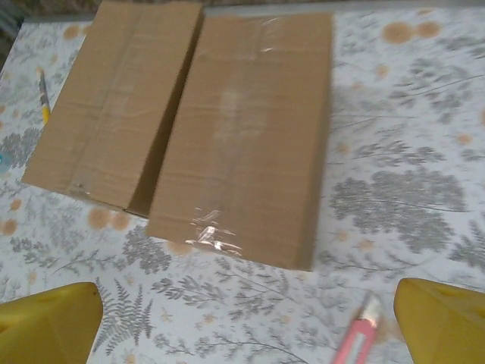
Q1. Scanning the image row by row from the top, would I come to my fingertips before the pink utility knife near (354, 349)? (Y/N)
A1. Y

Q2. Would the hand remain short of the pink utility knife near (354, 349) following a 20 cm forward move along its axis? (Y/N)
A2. N

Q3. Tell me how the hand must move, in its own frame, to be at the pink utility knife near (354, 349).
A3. right 12.5 cm, down 24.2 cm, forward 15.1 cm

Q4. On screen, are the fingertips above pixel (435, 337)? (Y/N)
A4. Y

